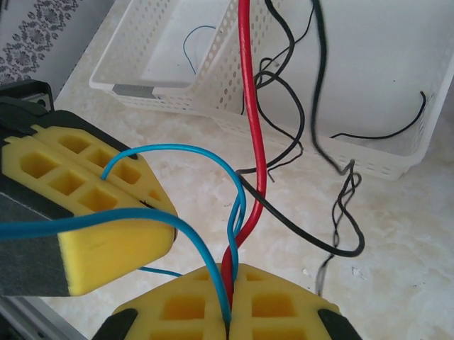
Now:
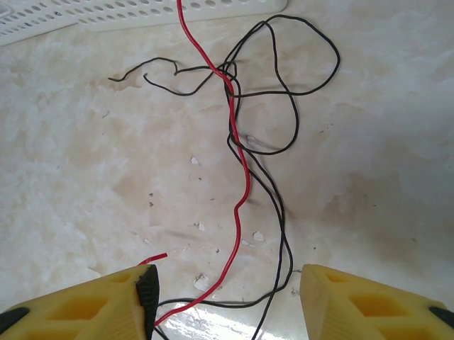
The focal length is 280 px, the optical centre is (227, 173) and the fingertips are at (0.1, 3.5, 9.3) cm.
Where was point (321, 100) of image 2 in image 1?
[417, 261]
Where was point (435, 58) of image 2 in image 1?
out of view
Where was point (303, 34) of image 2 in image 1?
[409, 204]
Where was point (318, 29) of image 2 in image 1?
[421, 206]
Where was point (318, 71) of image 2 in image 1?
[417, 238]
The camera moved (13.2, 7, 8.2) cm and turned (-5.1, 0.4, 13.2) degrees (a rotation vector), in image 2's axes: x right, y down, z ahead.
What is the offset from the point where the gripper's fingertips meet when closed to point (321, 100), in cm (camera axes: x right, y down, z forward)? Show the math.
Match in image 1: (417, 261)
Lens distortion: small
Without the rotation = (417, 261) rotated by (5.1, -0.4, -13.2) degrees = (423, 190)
Parallax in x = 423 − 321 = 102 px
Pixels from centre = 423 − 227 = 196 px
Depth = (focal length × move right − pixels from centre × move ahead) / parallax = (280 × 13.2 − 196 × 8.2) / 102 = (3696 − 1607.2) / 102 = 2088.8 / 102 = 20.5 cm
Right of the camera = (x − centre x) × depth / focal length = (321 − 227) × 20.5 / 280 = 6.9 cm
Down from the camera = (y − centre y) × depth / focal length = (100 − 173) × 20.5 / 280 = -5.3 cm
From the fingertips = (right, down, depth) − fingertips = (6.9, -5.3, 20.5) − (0.1, 3.5, 9.3) = (6.8, -8.8, 11.2) cm
If I closed now, would that point be between the fingertips? no
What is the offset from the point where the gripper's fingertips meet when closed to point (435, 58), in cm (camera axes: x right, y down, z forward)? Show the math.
Match in image 1: out of view, so can't triangulate
Estimated depth ≈ 17.2 cm
Right of the camera ≈ 13.0 cm
Down from the camera ≈ -7.2 cm
From the fingertips = (right, down, depth) − fingertips = (13.0, -7.2, 17.2) − (0.1, 3.5, 9.3) = (12.9, -10.7, 7.9) cm
If I closed now, would that point be between the fingertips? no
